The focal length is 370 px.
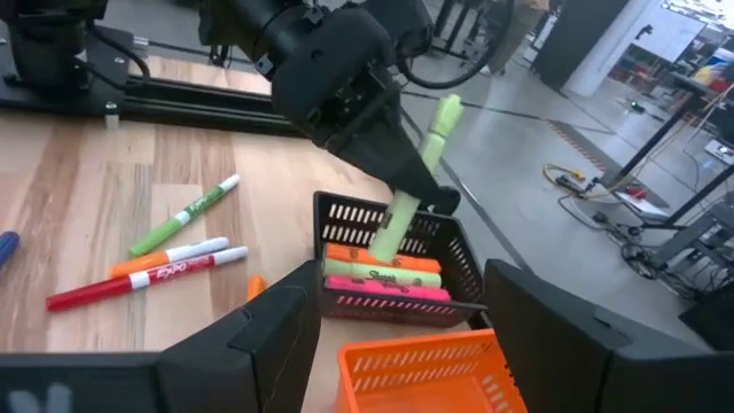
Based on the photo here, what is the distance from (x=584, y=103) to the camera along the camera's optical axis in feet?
16.591

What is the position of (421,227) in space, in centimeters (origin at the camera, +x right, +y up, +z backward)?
(5.5, -2.0, -38.2)

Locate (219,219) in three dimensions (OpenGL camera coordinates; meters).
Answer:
(-0.138, -0.011, -0.346)

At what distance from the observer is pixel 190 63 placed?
54.6 centimetres

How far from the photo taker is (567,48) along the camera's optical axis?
4.980m

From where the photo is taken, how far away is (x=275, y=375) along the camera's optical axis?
6.8 cm

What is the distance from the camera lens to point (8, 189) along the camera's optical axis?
0.957 ft

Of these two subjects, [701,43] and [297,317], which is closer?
[297,317]

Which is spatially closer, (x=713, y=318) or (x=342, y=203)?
(x=342, y=203)

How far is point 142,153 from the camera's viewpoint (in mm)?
375

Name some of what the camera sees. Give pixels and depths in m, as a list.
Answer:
- black bin [395,275]: 0.344 m

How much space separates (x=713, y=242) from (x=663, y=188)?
41.04 inches

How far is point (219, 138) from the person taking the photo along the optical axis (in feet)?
1.436

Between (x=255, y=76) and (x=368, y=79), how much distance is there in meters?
0.438

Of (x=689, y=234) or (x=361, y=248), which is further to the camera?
(x=689, y=234)

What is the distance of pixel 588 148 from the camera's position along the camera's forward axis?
153.87 inches

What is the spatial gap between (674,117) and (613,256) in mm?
1224

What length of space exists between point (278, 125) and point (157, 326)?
0.958 feet
